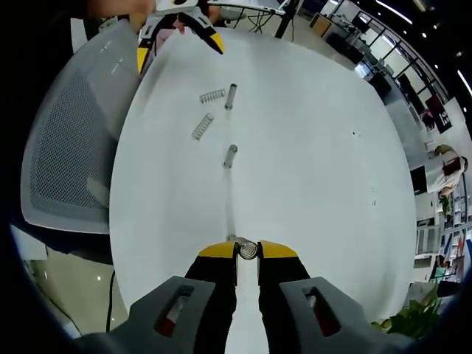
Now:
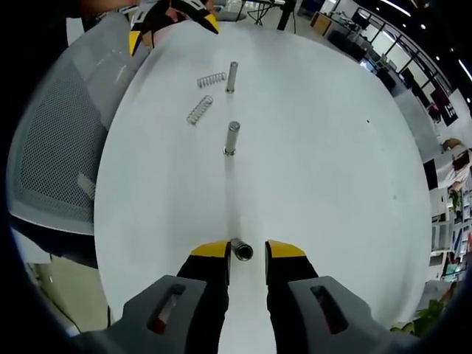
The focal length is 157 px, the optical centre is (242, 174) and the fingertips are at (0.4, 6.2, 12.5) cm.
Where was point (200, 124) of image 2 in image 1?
[202, 138]
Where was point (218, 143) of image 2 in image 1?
[217, 156]
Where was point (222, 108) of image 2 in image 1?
[222, 123]
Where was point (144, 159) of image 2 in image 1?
[154, 169]
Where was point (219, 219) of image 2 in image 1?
[218, 223]
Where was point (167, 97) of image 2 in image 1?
[172, 112]
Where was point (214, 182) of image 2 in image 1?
[215, 190]
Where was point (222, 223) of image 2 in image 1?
[221, 227]
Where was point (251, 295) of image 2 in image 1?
[242, 295]
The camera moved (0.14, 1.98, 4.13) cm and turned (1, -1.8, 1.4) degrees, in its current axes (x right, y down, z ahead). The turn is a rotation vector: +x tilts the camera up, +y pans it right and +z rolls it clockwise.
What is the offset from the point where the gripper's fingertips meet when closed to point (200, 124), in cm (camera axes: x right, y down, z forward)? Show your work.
Same point in image 1: (202, 138)
Lens distortion: too large to triangulate
Depth ~ 20.9 cm
Right of the camera ~ -6.0 cm
Down from the camera ~ -7.1 cm
Offset = (right, down, depth) - fingertips = (-6.0, -7.1, 20.9) - (0.4, 6.2, 12.5) = (-6.4, -13.3, 8.4) cm
Between the fingers? no
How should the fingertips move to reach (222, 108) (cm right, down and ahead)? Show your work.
Same point in image 1: (222, 123)
Lens distortion: too large to triangulate
Depth ~ 22.5 cm
Right of the camera ~ -3.1 cm
Down from the camera ~ -10.3 cm
Offset = (right, down, depth) - fingertips = (-3.1, -10.3, 22.5) - (0.4, 6.2, 12.5) = (-3.5, -16.5, 10.0) cm
Between the fingers? no
